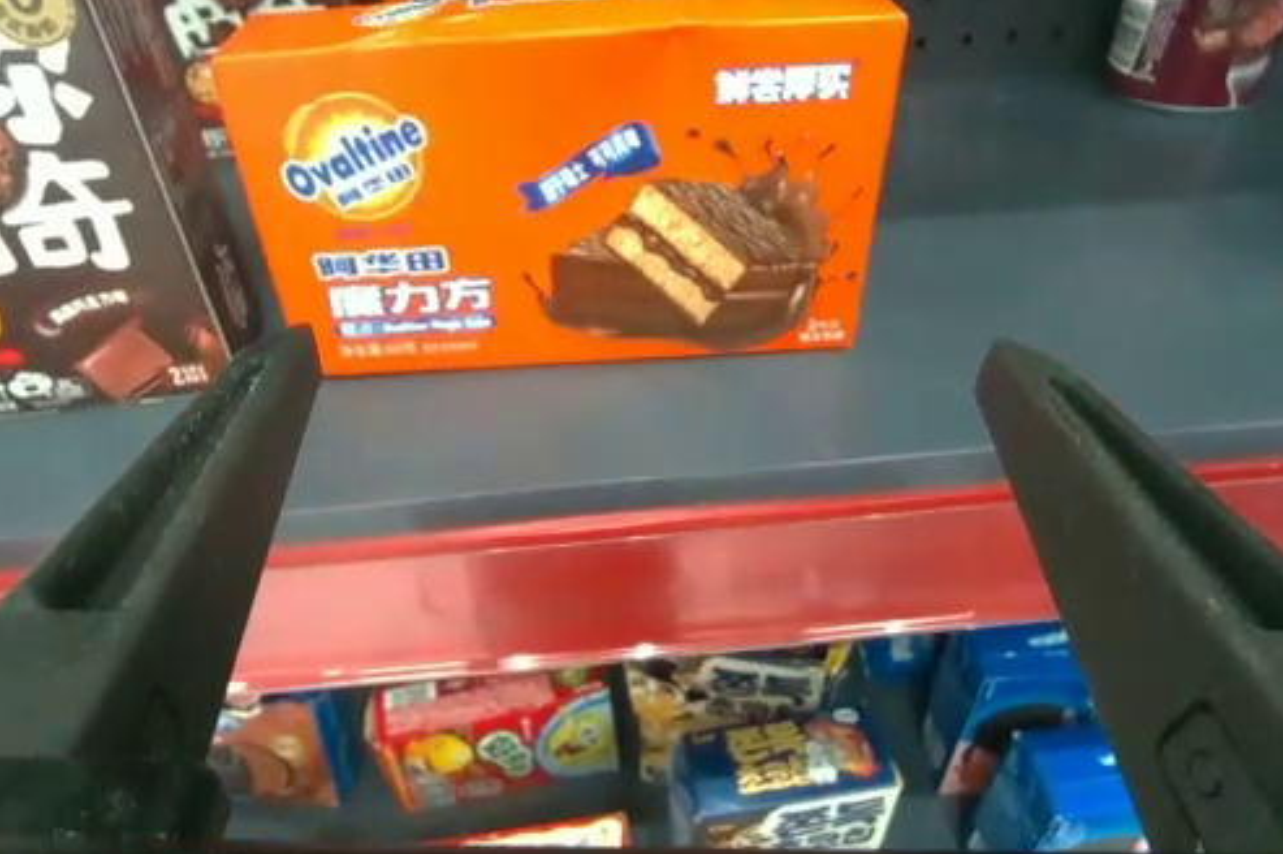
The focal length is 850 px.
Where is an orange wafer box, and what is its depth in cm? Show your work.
Position in the image: (555, 167)
Opposite edges: (248, 197), (884, 161)
Size in pixels = sqrt((884 - 248)**2 + (197 - 161)**2) = 637 px
Real size ~ 17.3 cm
Distance = focal length * real size / size in pixels = 850 * 17.3 / 637 = 23.1 cm
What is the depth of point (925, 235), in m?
0.324
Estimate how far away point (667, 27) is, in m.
0.207
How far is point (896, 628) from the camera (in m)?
0.234
